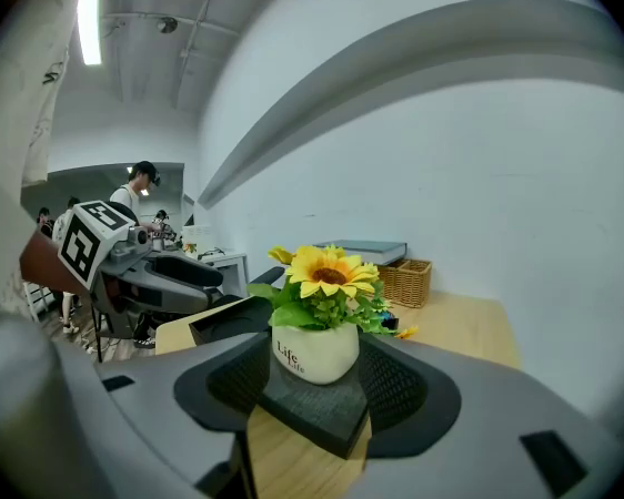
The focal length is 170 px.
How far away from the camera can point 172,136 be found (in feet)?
6.25

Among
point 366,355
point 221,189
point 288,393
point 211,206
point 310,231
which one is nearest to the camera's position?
point 366,355

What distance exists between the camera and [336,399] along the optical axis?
0.15m

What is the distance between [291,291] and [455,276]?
1.520 ft

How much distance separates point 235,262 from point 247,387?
1.39 m

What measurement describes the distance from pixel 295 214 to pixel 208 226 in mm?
1020

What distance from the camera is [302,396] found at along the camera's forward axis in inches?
6.37

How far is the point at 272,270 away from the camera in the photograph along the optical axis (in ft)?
2.83

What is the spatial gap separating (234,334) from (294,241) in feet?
2.07

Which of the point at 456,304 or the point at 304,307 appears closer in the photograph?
the point at 304,307

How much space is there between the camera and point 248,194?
1.20 metres

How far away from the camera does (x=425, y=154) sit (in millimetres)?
383

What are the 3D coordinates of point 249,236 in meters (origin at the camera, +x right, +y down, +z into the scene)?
(-0.496, -0.102, 1.281)

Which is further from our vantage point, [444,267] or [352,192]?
[352,192]

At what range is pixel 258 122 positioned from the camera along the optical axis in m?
0.70

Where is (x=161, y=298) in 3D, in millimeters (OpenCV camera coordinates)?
(-149, 49, 130)

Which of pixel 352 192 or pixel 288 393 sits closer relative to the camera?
pixel 288 393

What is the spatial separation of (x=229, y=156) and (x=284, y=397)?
1.33 meters

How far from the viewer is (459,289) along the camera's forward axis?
370 mm

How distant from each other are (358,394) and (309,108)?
3.084 ft

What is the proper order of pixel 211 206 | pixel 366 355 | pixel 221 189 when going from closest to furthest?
1. pixel 366 355
2. pixel 221 189
3. pixel 211 206

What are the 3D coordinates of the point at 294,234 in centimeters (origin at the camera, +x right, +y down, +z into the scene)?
(-8.8, -7.7, 85.6)

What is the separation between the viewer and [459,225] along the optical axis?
0.35 metres
